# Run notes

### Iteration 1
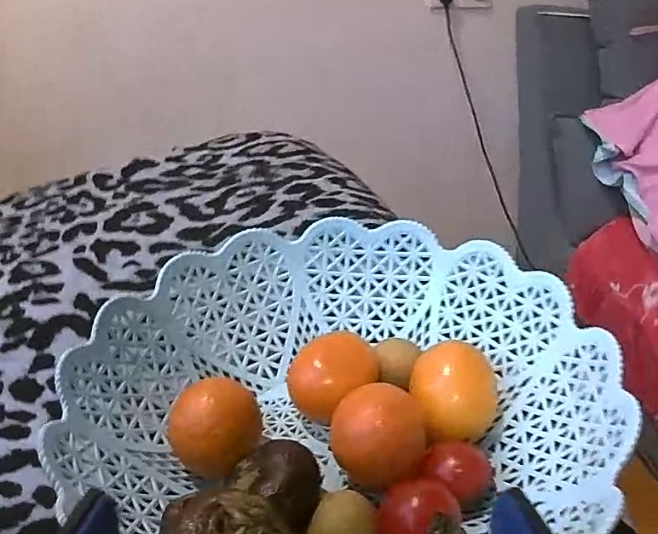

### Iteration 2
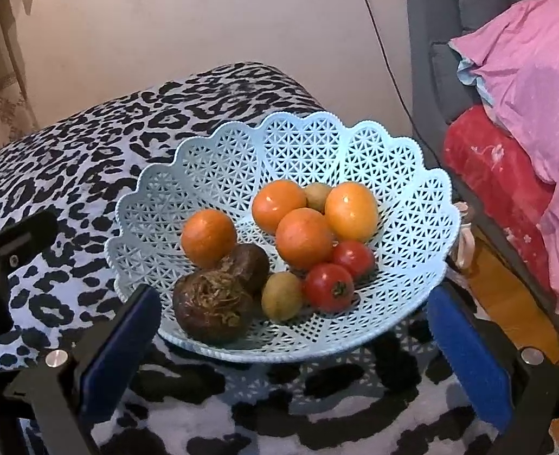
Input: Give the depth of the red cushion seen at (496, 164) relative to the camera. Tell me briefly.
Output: Maybe 90.1 cm.
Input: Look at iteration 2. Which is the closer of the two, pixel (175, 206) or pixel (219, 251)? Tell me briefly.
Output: Pixel (219, 251) is the nearer one.
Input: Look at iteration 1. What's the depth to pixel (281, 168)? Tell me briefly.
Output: 52.2 cm or so.
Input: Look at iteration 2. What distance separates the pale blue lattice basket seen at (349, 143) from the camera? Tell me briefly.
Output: Estimated at 26.5 cm.
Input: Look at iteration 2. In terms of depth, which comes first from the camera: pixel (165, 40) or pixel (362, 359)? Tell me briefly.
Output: I'd say pixel (362, 359).
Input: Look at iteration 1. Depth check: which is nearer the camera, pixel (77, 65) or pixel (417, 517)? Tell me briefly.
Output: Should be pixel (417, 517).
